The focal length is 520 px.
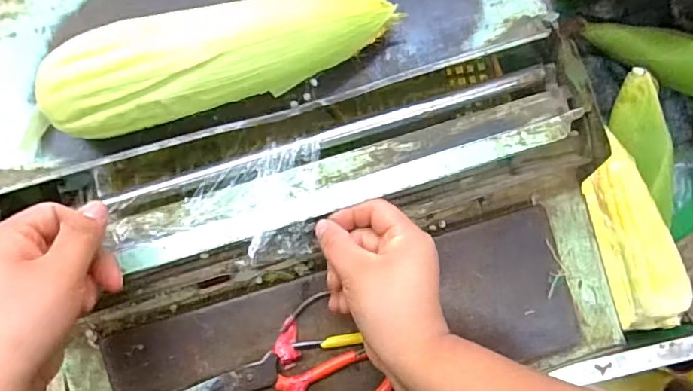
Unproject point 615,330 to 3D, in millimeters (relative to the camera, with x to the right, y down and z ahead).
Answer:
(236, 119, 449)

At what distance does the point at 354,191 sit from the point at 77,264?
0.193 meters

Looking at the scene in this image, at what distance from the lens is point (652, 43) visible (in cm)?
63.6

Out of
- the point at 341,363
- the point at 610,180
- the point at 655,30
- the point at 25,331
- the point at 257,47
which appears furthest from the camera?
the point at 655,30

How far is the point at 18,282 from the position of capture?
291mm

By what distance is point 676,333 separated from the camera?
1.851 ft

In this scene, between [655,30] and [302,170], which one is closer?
[302,170]

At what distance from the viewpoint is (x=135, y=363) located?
1.349 feet

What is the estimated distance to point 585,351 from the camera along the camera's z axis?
44.6cm

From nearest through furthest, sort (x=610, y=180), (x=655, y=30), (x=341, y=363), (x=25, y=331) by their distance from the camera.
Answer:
(x=25, y=331) → (x=341, y=363) → (x=610, y=180) → (x=655, y=30)

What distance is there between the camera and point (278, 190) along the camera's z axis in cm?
39.8

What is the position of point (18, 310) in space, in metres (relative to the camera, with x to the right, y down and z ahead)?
(-0.179, 0.063, 0.284)

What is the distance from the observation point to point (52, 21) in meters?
0.431

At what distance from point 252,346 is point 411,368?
0.490 ft

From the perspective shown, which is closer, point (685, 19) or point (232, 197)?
point (232, 197)

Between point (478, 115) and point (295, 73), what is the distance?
0.150 metres

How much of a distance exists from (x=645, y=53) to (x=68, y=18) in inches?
24.34

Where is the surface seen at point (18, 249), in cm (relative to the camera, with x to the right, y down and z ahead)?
(-19.1, 3.2, 30.6)

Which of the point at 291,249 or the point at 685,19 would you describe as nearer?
the point at 291,249

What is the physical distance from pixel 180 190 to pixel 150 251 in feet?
0.168

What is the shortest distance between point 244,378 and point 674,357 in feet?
1.531

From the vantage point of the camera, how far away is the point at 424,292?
13.62 inches

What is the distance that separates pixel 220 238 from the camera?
38.4cm
